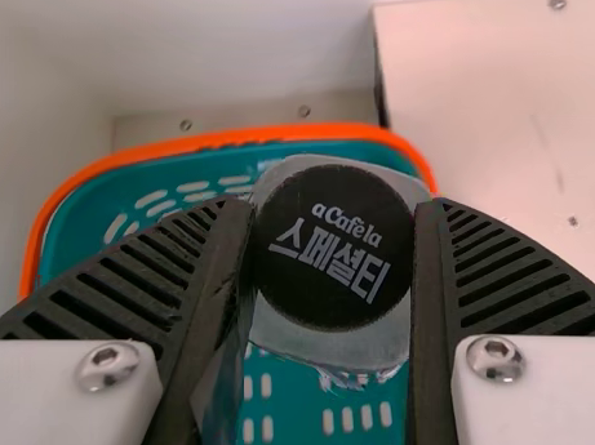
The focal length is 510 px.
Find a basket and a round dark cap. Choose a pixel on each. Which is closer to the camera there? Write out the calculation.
Basket: pixel (303, 428), depth: about 46.0 cm
Round dark cap: pixel (334, 228), depth: about 11.2 cm
Compare the depths: 11.2 < 46.0
Answer: round dark cap
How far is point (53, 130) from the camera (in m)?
0.505
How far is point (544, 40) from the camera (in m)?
0.447
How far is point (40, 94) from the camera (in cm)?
48.5
